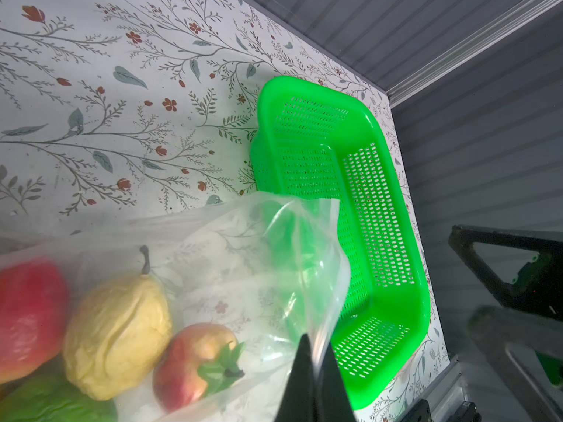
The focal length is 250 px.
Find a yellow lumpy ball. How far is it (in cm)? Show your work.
Location: (119, 328)
Edge pixels: (79, 303), (153, 366)
Apparent span = sqrt((153 - 79)^2 + (366 - 303)^2) = 97 px
True span ≈ 6.4 cm
Distance from the camera = focal length * true span / apparent span = 250 * 6.4 / 97 = 16.5 cm
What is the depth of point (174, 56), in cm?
32.3
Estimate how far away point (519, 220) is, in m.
0.570
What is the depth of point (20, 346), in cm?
15.0
